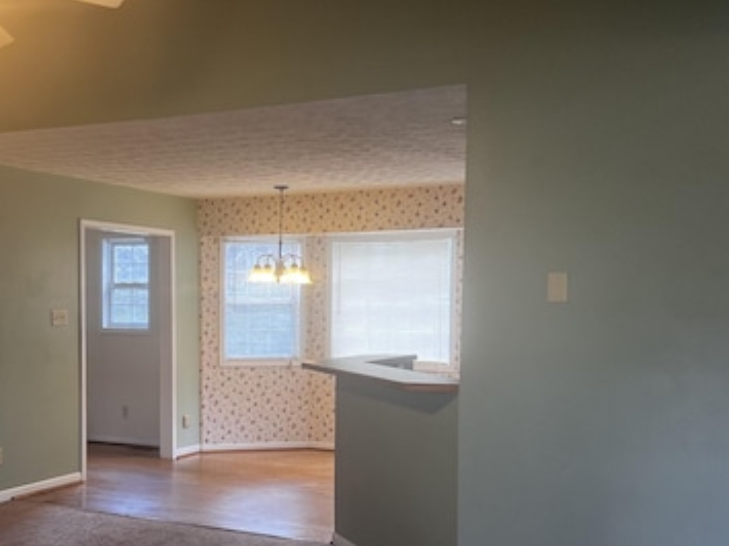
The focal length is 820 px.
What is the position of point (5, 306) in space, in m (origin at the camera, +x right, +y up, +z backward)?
(-2.53, -0.23, -5.50)

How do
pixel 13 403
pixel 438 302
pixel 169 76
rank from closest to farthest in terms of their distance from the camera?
pixel 169 76, pixel 13 403, pixel 438 302

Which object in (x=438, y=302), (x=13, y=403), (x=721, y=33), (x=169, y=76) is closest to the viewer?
(x=721, y=33)

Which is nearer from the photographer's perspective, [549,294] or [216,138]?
[549,294]

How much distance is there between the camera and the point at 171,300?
7.34m

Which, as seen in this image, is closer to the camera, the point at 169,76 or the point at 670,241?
the point at 670,241

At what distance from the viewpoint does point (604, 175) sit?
3371mm

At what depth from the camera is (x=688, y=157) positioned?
10.8 ft

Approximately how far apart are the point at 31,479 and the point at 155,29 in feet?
11.4

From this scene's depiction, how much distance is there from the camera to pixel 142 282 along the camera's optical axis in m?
7.91

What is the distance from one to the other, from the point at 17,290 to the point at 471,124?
3646 millimetres

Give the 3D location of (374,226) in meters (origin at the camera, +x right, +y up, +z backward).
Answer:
(0.07, 0.41, -7.52)

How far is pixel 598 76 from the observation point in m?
3.38

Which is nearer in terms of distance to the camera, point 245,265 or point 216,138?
point 216,138

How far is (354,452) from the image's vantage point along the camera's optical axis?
461 cm

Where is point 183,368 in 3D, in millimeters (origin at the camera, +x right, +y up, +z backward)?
(-1694, -894, -7506)

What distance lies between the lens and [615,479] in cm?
332

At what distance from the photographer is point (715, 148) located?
3.26 m

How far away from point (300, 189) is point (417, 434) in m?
3.62

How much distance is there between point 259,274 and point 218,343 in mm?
1099

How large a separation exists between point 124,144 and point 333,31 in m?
1.60

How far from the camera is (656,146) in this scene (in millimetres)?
3317

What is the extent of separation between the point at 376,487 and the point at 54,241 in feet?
10.5
